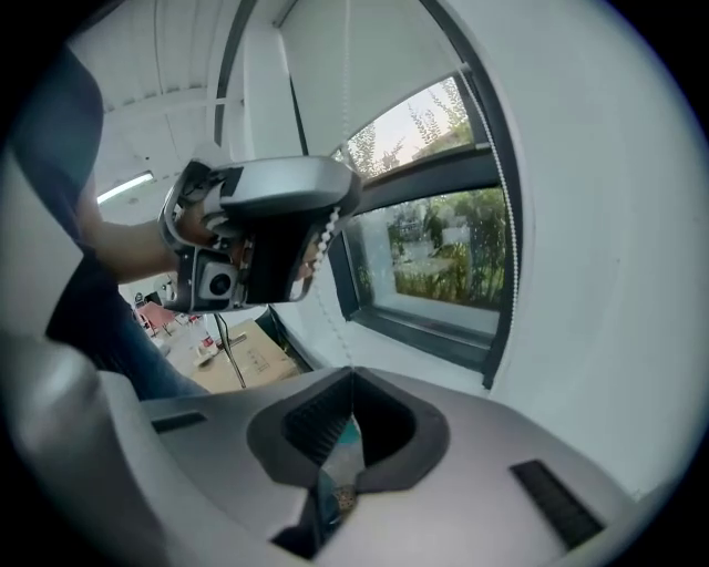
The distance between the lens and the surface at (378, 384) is 7.9 centimeters.
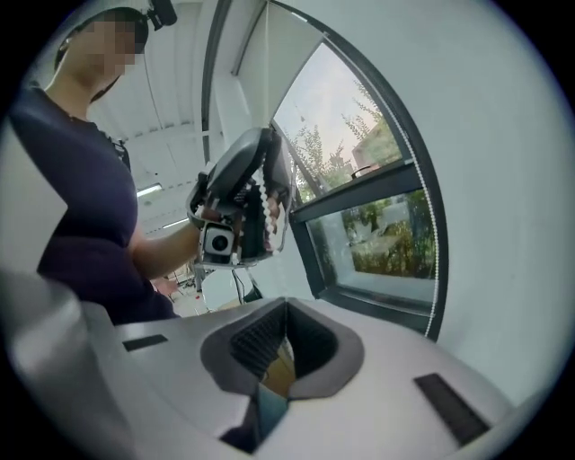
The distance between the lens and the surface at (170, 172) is 213.1 centimeters.
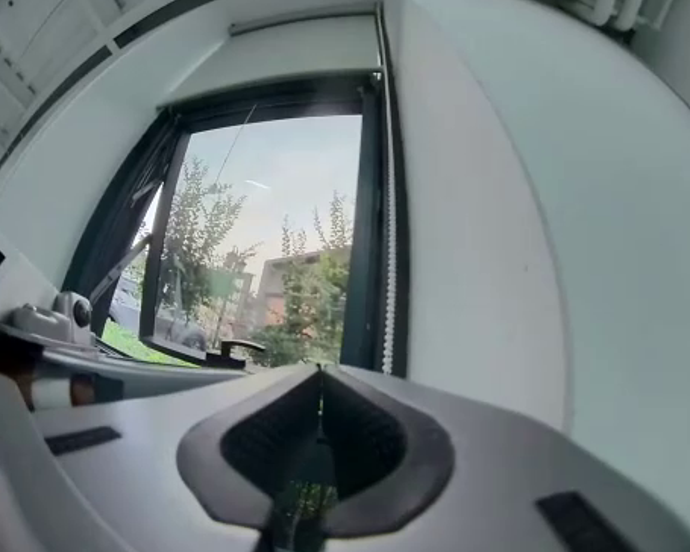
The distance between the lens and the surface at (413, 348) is 24.8 centimeters.
